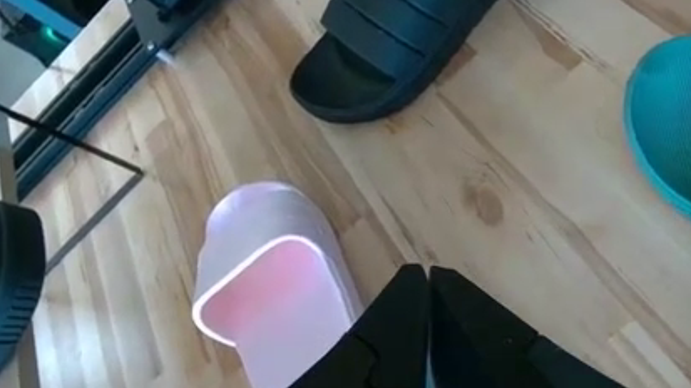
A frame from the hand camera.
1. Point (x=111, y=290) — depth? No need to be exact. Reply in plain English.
Looks like 21 inches.
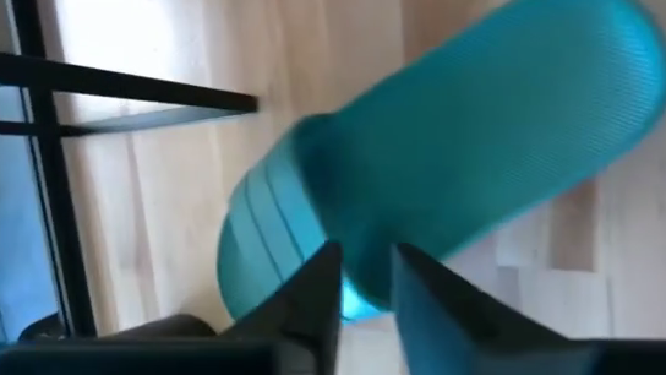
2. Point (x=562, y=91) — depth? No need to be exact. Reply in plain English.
Looks like 6 inches.
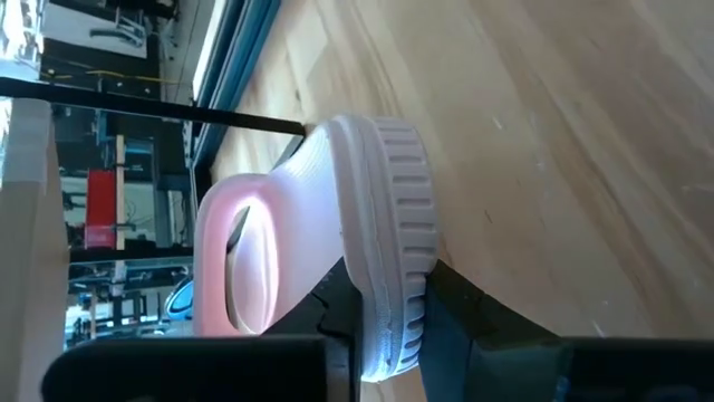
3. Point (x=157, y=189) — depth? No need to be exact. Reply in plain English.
Looks like 117 inches.
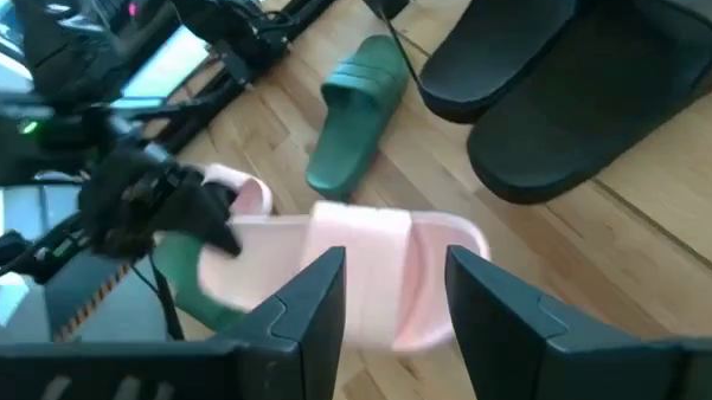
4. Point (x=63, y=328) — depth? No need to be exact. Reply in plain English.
Looks like 85 inches.
